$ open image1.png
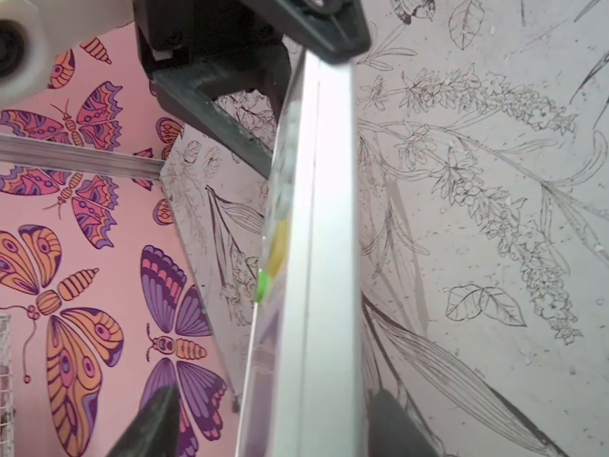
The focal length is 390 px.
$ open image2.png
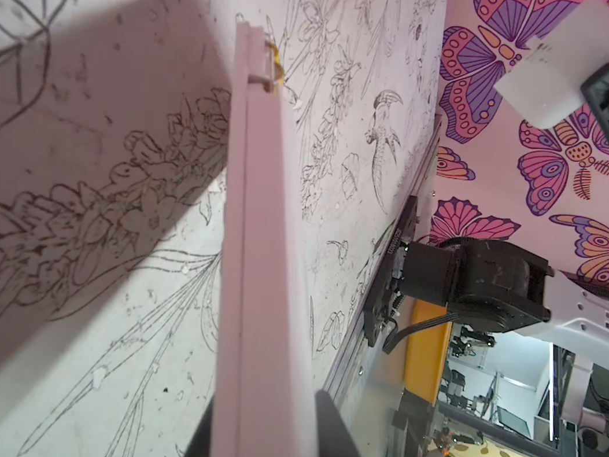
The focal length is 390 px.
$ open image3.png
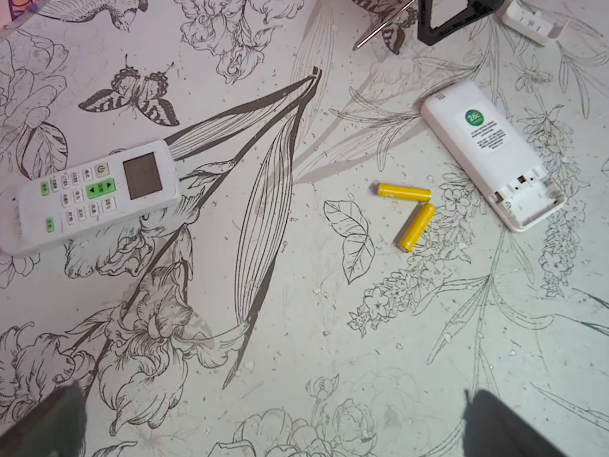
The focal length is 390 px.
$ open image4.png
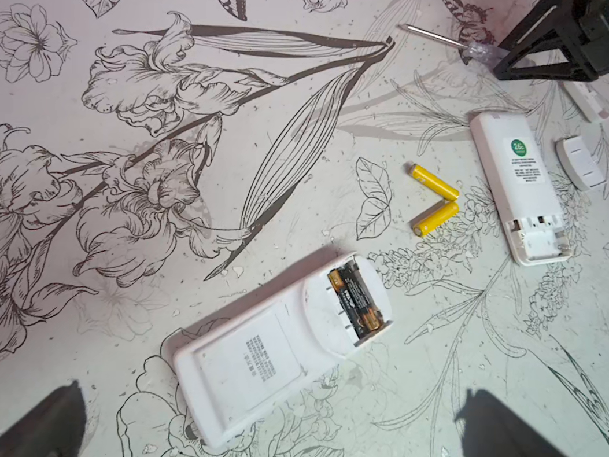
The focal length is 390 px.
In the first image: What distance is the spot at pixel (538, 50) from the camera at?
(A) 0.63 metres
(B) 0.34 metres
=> (B)
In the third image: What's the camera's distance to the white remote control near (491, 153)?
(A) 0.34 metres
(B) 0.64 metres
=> (A)
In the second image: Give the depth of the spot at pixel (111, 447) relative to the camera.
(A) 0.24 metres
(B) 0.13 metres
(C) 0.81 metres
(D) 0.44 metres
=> (B)
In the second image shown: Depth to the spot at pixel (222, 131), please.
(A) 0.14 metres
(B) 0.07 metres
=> (A)
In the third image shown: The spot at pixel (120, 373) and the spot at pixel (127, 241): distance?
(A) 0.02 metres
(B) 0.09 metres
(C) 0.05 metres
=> (B)
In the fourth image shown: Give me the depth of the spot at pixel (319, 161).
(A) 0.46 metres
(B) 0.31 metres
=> (B)
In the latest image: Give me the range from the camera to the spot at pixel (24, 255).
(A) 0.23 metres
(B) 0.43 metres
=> (A)
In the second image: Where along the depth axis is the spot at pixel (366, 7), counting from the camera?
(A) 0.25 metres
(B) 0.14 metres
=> (A)
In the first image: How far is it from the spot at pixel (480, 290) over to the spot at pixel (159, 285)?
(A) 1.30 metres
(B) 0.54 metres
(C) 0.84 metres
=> (B)
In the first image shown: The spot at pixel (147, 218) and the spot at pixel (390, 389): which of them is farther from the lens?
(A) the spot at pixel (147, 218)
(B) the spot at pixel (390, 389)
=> (A)
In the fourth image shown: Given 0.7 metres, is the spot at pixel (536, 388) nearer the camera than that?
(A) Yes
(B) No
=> (A)
